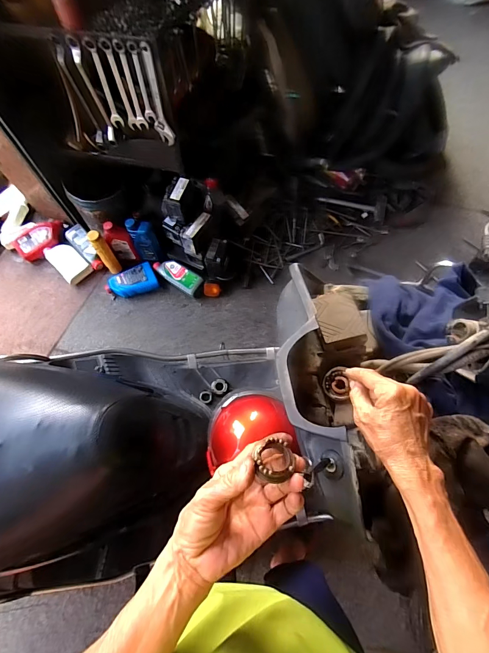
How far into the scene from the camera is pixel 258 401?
81.4 cm

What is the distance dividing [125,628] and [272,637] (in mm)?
162

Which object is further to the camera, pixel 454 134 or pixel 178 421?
pixel 454 134

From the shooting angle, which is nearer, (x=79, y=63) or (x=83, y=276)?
(x=79, y=63)

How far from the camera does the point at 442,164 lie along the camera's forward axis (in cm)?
160.5

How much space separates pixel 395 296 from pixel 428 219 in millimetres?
1187

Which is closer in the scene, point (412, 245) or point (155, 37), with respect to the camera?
point (155, 37)

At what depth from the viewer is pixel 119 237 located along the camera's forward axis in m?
1.40

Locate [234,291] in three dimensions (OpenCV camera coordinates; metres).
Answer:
(-0.044, -0.154, 1.490)

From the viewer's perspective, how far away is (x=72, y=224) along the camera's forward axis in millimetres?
1582

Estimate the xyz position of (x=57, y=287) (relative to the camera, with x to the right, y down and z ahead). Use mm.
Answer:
(-818, -169, 1481)

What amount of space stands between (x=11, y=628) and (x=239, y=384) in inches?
39.75

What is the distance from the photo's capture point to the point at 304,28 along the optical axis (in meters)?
1.27

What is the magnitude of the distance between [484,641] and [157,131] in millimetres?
1303

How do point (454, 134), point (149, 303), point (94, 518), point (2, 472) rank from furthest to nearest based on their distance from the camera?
1. point (454, 134)
2. point (149, 303)
3. point (94, 518)
4. point (2, 472)

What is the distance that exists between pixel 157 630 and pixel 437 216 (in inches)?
69.40

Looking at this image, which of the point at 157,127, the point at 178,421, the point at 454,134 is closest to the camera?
the point at 178,421

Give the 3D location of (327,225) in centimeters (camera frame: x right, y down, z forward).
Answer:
(38.7, -46.9, 157.6)

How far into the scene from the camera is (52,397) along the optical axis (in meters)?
0.60

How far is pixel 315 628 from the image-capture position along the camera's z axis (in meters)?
0.39

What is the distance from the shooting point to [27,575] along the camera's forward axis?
0.69m

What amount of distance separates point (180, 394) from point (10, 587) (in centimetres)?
52.1

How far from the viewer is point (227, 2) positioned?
1056 millimetres
